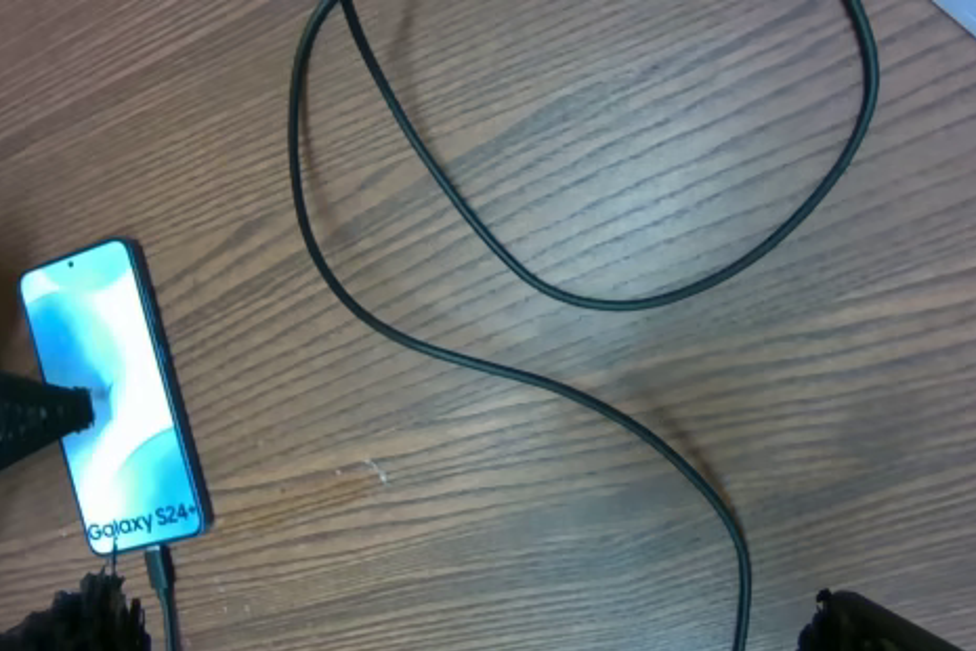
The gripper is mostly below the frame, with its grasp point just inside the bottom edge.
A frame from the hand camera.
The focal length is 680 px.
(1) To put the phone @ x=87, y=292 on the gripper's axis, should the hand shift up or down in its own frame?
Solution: down
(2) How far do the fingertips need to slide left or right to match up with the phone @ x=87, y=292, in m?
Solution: left 0.210 m
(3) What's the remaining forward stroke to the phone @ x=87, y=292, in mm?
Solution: about 263 mm
